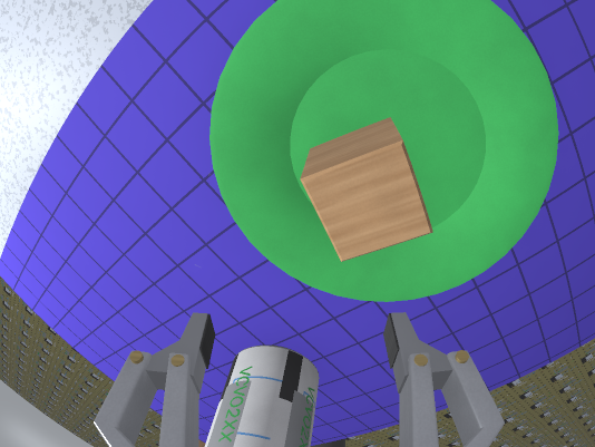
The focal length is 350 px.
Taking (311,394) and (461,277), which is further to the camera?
(311,394)

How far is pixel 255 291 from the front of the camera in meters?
0.235

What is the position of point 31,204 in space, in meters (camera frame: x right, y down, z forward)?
(-0.217, -0.017, 0.227)

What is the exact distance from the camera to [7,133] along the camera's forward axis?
19.7 cm

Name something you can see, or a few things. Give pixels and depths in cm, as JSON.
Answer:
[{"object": "can", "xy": [264, 414], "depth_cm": 20.4}, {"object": "plate", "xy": [369, 75], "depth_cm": 15.3}, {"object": "cube", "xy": [366, 191], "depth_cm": 13.7}]

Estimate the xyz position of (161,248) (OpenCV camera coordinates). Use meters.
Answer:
(-0.094, 0.017, 0.228)

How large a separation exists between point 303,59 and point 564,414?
103.90 inches

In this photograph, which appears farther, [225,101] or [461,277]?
[461,277]

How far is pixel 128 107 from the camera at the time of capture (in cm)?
17.9

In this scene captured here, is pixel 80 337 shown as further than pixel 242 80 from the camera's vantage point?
Yes

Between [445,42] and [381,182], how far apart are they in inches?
2.97

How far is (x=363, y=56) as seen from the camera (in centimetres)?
14.9

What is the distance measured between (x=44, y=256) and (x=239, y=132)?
22.9cm

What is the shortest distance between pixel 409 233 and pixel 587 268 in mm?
170

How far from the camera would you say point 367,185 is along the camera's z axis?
0.136m

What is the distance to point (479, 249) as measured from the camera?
0.182 metres

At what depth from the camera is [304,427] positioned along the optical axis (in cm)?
21.2

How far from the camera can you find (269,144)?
0.173 m
